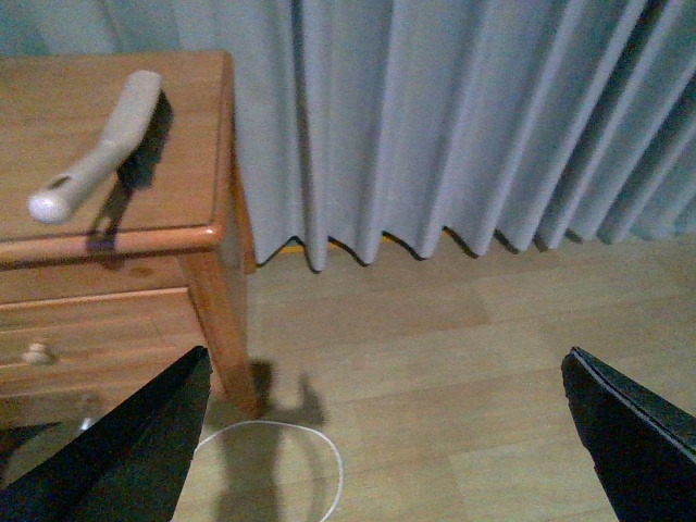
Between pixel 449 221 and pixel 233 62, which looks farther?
pixel 449 221

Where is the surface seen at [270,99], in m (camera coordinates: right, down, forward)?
(-0.136, -0.290, 0.754)

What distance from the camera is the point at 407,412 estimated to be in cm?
81.7

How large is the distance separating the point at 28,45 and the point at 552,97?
2.803 feet

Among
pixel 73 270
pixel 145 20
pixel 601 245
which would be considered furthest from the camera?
pixel 601 245

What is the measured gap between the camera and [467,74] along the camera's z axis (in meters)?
0.717

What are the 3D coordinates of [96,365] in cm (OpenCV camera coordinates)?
(-31.9, 12.8, 54.5)

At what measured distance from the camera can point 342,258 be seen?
107.4cm

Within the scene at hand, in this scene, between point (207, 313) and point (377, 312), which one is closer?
point (207, 313)

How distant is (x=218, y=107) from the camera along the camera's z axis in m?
0.537

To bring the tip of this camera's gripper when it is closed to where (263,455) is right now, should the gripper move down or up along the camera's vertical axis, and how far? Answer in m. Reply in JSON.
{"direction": "down", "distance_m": 0.306}

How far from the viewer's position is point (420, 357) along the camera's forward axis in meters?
0.901

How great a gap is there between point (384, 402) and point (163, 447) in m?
0.792

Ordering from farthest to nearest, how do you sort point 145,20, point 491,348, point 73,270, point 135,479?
point 491,348 > point 145,20 > point 73,270 > point 135,479

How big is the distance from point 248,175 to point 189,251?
453 millimetres

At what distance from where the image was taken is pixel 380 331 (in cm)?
94.2

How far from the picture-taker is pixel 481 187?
0.955 meters

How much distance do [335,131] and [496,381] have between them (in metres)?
0.587

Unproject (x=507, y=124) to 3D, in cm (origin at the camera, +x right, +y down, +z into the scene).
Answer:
(30.9, -27.3, 83.5)

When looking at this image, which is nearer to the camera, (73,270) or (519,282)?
(73,270)

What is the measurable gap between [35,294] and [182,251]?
0.512 feet

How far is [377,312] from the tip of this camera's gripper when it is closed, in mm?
881

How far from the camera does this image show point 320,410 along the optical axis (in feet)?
2.675

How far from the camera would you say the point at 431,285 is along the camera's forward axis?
3.380 feet

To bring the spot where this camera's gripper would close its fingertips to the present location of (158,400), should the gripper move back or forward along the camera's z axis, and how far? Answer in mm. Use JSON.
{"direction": "back", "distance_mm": 21}

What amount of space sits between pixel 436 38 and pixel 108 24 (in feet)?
1.608

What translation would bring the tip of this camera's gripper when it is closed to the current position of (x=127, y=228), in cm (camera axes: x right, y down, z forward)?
(-20.8, -5.6, 29.1)
